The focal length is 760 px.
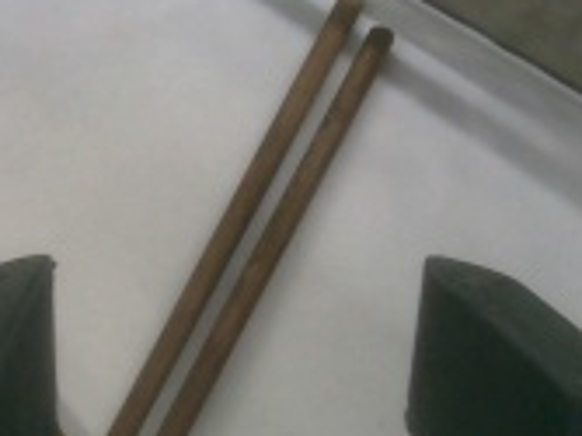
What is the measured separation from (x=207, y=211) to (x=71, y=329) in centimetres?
4.4

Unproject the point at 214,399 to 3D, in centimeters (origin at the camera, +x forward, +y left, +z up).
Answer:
(16.9, 1.8, -4.1)

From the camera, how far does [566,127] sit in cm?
19.6

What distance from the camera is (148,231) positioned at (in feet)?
0.604

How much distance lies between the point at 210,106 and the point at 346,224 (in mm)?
47

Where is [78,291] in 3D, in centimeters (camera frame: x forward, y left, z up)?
(17.8, 5.2, -1.8)

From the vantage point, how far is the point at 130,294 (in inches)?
7.01

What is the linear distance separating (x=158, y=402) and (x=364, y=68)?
0.097 meters

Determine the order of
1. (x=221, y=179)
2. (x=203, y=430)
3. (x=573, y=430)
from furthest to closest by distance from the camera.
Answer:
(x=221, y=179), (x=203, y=430), (x=573, y=430)

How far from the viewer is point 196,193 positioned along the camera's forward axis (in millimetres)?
188

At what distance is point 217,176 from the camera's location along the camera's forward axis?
190 mm

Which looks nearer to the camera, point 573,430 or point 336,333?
point 573,430

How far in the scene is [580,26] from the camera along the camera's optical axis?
0.178m

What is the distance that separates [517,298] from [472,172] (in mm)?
102

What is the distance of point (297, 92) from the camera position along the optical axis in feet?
0.644

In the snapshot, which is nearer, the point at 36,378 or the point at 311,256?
the point at 36,378

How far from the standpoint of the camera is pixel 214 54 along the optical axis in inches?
8.01

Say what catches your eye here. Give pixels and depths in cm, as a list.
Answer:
- chopsticks (186, 319): 17.4 cm
